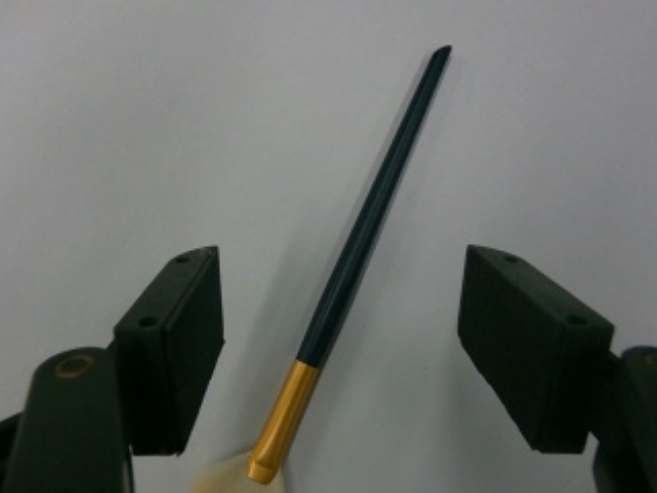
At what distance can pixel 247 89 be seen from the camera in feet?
0.465

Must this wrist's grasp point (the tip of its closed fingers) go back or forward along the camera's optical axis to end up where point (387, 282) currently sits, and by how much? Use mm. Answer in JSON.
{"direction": "forward", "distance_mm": 19}

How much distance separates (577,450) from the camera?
74 mm

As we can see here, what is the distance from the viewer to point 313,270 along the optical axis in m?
0.133

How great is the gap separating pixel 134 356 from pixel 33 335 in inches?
3.40

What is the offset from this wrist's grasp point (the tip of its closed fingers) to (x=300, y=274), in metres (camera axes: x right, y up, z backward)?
(-0.013, -0.001, -0.018)

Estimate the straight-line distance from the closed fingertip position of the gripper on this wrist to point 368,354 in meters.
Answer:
0.029

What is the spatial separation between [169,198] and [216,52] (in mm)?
51

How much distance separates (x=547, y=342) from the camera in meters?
0.073

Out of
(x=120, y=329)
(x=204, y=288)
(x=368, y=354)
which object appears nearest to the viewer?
(x=120, y=329)

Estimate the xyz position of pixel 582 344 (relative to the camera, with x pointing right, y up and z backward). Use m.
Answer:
(0.039, -0.015, -0.069)

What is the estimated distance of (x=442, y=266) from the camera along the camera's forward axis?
13.3 cm

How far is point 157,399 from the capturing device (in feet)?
0.220

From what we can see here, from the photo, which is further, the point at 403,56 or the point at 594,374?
the point at 403,56

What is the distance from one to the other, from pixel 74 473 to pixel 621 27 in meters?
0.183

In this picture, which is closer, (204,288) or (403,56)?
(204,288)

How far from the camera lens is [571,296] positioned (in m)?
0.078

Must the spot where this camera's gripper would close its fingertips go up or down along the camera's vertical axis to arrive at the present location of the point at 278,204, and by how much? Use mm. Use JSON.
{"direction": "up", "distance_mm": 20}

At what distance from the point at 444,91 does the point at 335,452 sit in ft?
0.372

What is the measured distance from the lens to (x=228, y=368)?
127 mm

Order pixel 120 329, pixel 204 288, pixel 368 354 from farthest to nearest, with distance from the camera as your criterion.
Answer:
pixel 368 354 > pixel 204 288 > pixel 120 329

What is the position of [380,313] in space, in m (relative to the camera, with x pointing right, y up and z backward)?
(0.015, -0.019, -0.131)

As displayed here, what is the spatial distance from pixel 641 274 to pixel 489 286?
0.241 ft

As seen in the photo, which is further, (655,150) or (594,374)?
(655,150)

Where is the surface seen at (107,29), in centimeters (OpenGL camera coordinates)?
(-7.4, 7.3, -14.5)

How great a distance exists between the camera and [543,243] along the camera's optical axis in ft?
0.443
